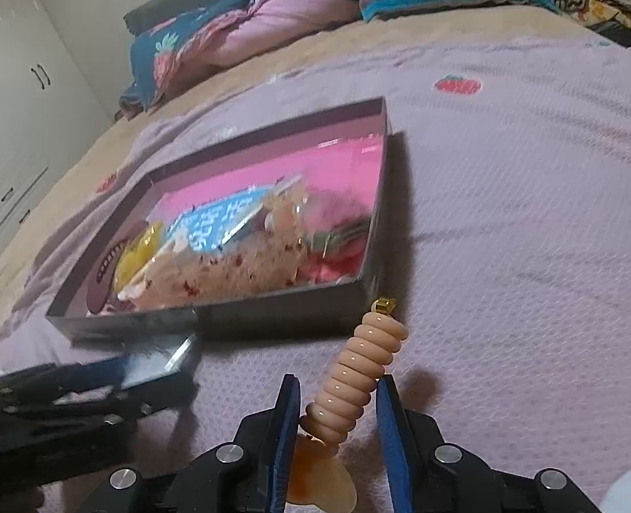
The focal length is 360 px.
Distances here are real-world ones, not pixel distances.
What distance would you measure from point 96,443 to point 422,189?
239mm

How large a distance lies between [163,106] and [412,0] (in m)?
0.965

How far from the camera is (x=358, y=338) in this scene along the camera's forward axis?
0.374ft

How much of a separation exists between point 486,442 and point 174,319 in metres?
0.172

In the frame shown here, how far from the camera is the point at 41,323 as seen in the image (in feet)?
1.112

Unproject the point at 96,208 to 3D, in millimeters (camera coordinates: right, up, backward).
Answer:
(-330, 81, -459)

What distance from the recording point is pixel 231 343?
19.7 cm

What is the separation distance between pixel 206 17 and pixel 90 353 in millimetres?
1281

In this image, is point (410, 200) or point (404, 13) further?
point (404, 13)

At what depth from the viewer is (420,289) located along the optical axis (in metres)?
0.178

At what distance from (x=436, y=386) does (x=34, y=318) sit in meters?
0.491

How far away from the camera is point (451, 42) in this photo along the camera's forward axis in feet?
1.688

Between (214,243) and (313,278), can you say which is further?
(214,243)

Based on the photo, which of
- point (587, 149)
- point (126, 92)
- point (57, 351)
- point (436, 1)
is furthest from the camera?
point (126, 92)

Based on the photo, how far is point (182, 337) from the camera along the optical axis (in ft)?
0.673

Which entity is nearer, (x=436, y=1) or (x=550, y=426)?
(x=550, y=426)

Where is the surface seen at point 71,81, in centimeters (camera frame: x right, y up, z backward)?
(-191.7, 143.6, -205.0)

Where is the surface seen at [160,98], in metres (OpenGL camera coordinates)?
(-0.619, 0.645, -1.226)

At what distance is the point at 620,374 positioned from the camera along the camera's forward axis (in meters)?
0.102

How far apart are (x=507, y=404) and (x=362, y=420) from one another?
0.205ft

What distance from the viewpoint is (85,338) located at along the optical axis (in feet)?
0.850

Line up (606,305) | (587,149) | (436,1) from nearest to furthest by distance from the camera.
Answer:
1. (606,305)
2. (587,149)
3. (436,1)

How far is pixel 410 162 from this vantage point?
10.42 inches
